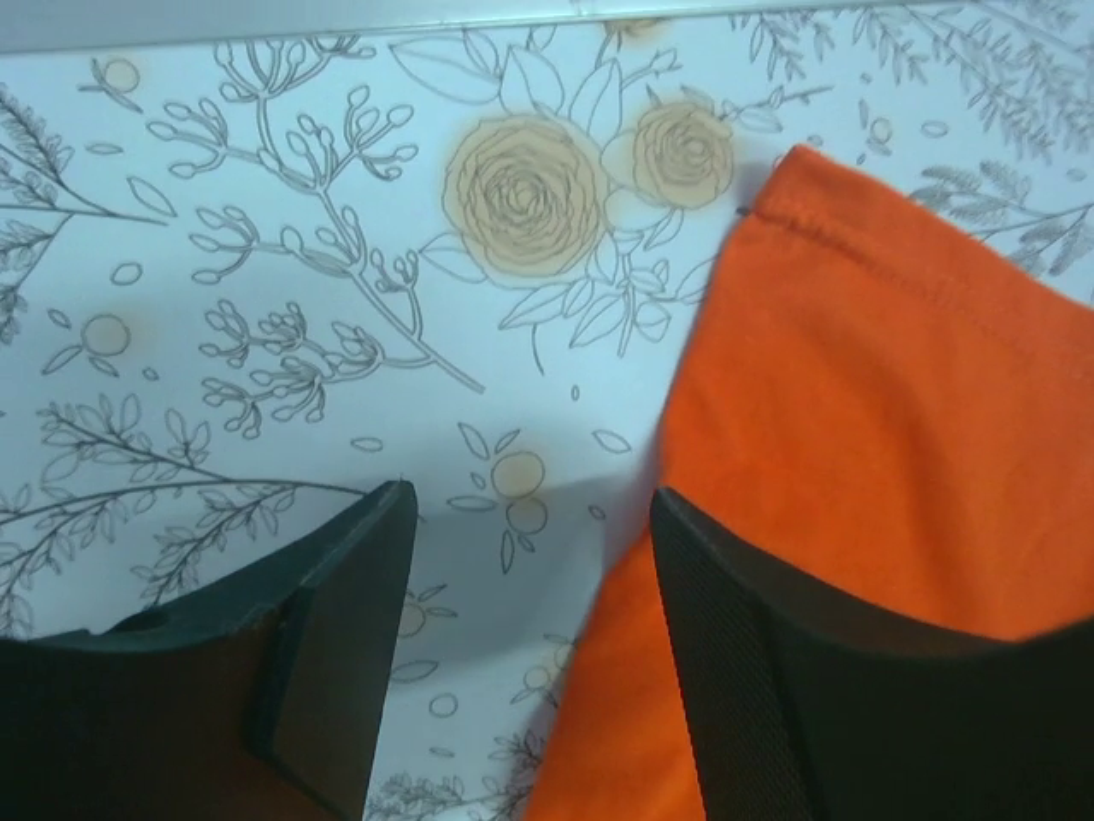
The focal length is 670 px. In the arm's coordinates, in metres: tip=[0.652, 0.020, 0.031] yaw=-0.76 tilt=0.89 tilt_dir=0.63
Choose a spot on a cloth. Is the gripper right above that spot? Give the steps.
Cloth: at (879, 414)
Where the gripper would land: (519, 492)
Gap right in the image ≈ 0.094 m
Gap up in the image ≈ 0.019 m
Image right, in the arm's axes = (cos(yaw), sin(yaw)) = (cos(-0.76), sin(-0.76)) = (0.725, -0.689)
Image up, in the arm's axes = (-sin(yaw), cos(yaw)) = (0.689, 0.725)
Move = gap right · image right + gap up · image up = 0.094 · (0.725, -0.689) + 0.019 · (0.689, 0.725) = (0.081, -0.051) m
Target = tip + move = (0.652, 0.020) + (0.081, -0.051) = (0.733, -0.031) m
Distance to move = √(0.081² + (-0.051)²) = 0.096 m
Lined up (within 0.02 m)? 0.096 ≥ 0.02, so no
